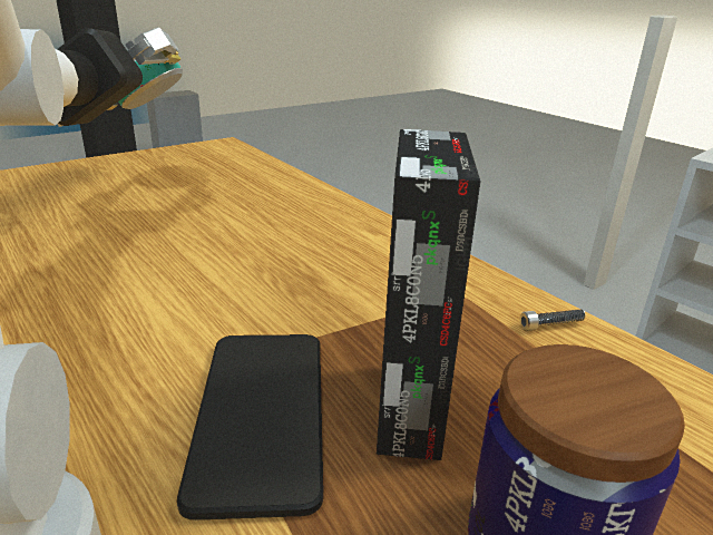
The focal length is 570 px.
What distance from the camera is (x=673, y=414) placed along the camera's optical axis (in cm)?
22.6

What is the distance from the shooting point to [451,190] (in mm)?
255

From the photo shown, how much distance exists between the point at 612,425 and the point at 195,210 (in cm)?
54.1

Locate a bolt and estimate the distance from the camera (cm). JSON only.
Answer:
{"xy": [535, 320], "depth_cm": 44.9}

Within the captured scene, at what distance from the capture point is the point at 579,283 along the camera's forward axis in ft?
7.785

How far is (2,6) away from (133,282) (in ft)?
0.791

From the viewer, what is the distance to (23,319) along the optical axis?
44.8cm

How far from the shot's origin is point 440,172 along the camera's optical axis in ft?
0.849

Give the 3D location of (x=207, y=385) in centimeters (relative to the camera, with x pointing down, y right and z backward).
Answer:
(7.7, -9.7, -37.2)

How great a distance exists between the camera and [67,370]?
39.4cm

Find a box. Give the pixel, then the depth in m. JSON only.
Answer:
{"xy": [426, 289], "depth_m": 0.279}

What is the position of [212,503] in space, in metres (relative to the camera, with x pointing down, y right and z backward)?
(0.120, -0.074, -0.290)

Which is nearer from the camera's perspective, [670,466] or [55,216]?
[670,466]

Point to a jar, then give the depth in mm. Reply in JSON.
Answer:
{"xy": [576, 447], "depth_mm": 209}

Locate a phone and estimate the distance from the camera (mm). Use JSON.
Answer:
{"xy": [257, 431], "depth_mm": 336}

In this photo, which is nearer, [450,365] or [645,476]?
[645,476]

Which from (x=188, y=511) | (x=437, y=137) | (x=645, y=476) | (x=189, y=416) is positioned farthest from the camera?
(x=189, y=416)

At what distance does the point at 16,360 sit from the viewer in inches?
8.07

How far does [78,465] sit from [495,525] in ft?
0.751

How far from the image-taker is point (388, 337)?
294 millimetres

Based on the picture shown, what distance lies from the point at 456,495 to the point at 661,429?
0.127 metres
